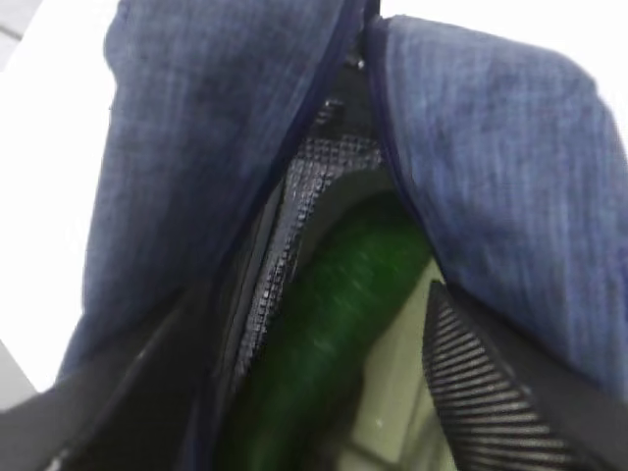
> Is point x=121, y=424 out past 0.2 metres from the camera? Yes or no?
No.
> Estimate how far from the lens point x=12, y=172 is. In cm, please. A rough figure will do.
I'd say 46 centimetres.
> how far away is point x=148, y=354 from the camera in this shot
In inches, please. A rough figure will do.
3 inches.
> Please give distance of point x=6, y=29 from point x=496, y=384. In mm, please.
625 millimetres or so.
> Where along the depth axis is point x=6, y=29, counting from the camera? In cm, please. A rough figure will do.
Roughly 53 centimetres.
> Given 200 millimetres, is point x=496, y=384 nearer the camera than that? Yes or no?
Yes.
